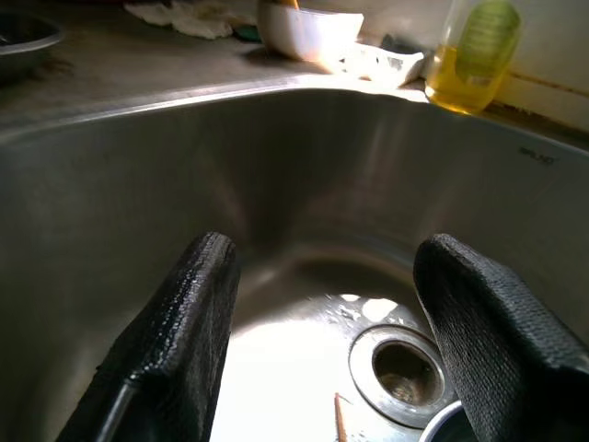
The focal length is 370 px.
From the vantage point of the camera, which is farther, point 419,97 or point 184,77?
point 419,97

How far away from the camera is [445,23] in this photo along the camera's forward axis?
1.359ft

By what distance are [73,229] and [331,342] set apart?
0.255m

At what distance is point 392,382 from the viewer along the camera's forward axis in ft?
1.164

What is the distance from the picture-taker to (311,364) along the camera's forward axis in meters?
0.355

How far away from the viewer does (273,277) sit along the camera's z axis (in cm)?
42.1

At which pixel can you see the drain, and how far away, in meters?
(400, 371), 0.365 meters

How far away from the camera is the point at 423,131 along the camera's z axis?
0.387m

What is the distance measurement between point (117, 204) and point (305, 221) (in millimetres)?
220

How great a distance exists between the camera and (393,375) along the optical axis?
1.184 ft

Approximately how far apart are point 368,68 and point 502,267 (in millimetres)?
372

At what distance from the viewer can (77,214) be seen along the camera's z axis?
0.244 meters

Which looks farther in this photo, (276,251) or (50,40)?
(276,251)

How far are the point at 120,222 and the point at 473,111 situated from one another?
340 mm

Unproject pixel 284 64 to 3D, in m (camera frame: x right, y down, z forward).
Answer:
(-0.014, -0.172, 0.425)

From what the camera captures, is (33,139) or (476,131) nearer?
(33,139)

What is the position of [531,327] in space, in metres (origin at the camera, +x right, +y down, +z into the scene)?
(0.038, 0.018, 0.061)

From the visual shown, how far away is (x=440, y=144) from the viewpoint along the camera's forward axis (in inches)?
15.14
